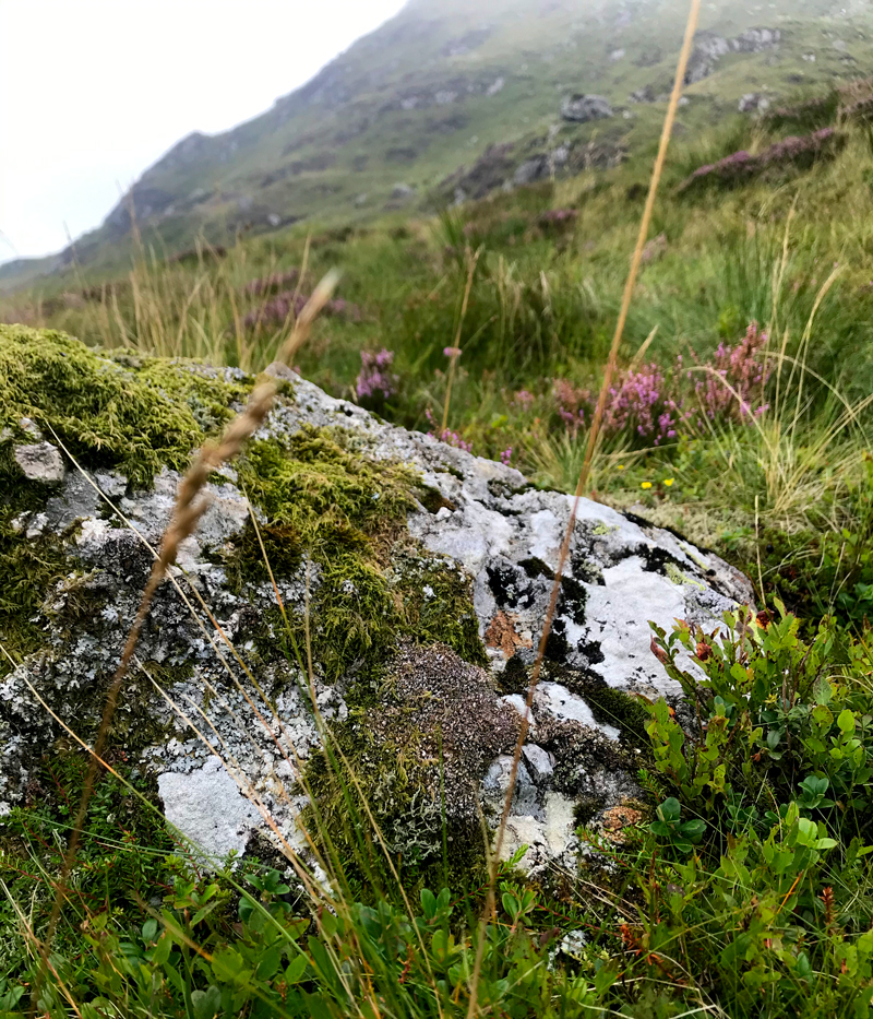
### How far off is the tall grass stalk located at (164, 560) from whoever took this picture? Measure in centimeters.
31.4 centimeters

